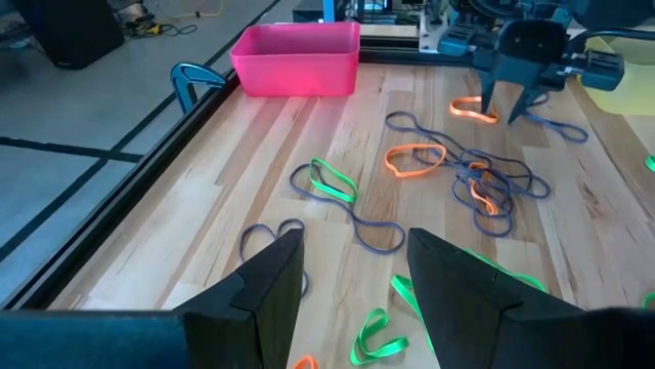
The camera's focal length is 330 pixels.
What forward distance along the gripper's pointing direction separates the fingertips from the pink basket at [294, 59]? Looking down the gripper's axis, the fingertips are behind the pink basket by 38.6 centimeters.
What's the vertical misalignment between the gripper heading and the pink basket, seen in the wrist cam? According to the wrist camera, the pink basket sits relative to the claw's center line at 6.4 centimeters up.
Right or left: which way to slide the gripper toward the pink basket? Relative to the gripper, the pink basket is on the left.
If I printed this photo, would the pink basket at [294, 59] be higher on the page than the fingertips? Yes.
